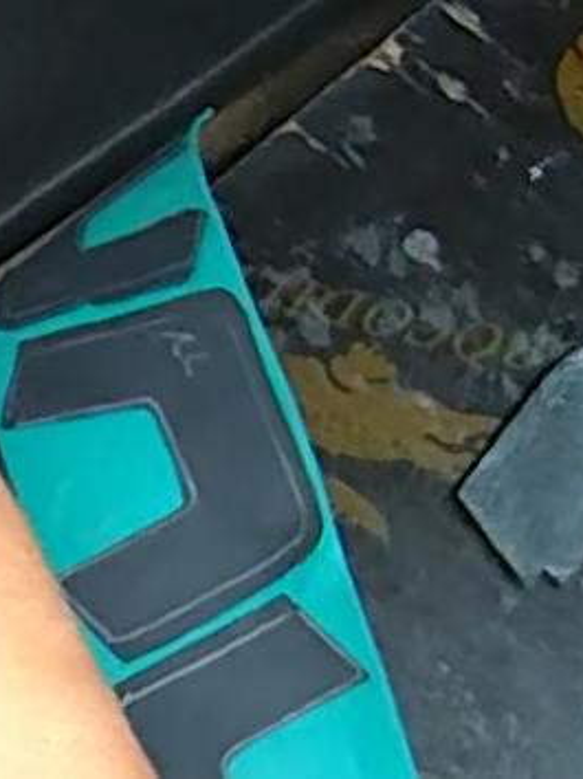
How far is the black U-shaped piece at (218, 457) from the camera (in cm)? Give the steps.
Endpoints: (107, 320), (213, 617)
True size ≈ 9.4 cm
Apparent size = √((213 − 107)² + (617 − 320)²) = 315 px
Focal length ≈ 1310 px
Depth = focal length × true size ÷ apparent size = 1310 × 9.4 ÷ 315 = 39.1 cm
